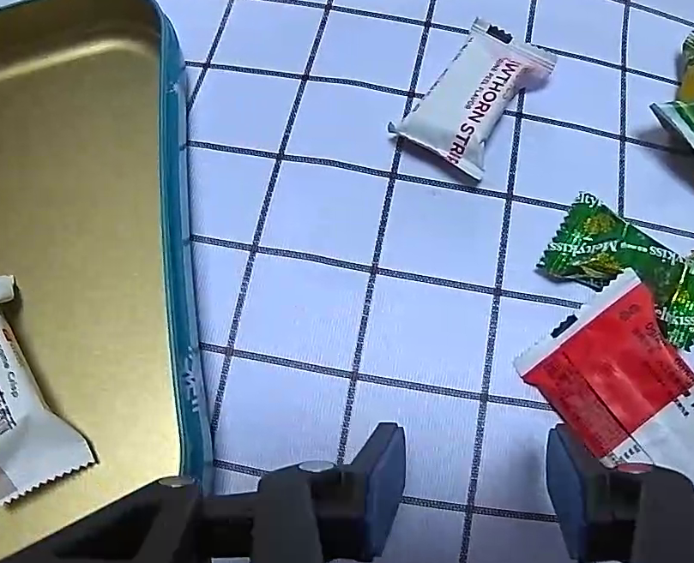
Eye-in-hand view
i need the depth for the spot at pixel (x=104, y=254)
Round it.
About 21 cm.

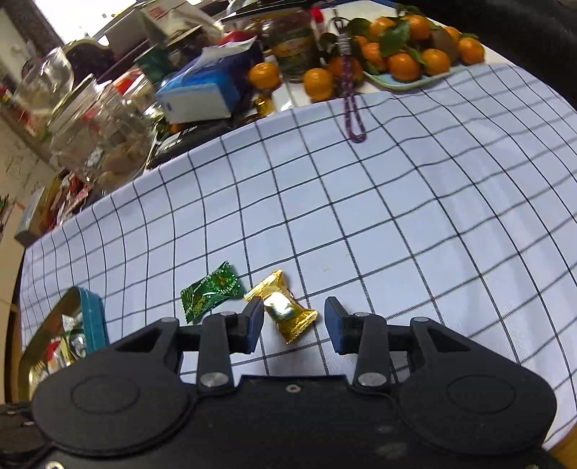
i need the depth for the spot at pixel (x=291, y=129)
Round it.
About 27 cm.

